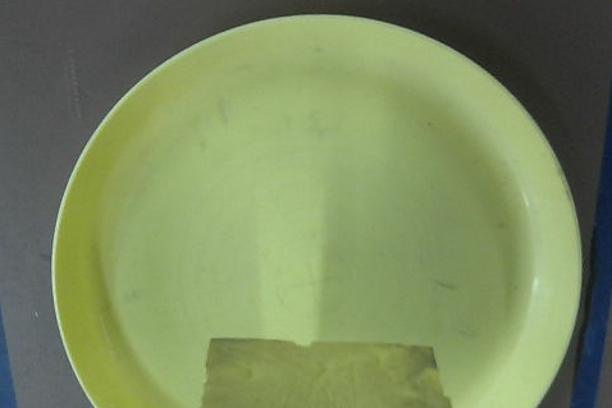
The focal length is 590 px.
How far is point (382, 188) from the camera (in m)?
0.215
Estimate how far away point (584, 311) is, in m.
0.230
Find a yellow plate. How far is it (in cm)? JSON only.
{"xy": [318, 175], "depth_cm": 21.4}
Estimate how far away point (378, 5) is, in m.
0.200
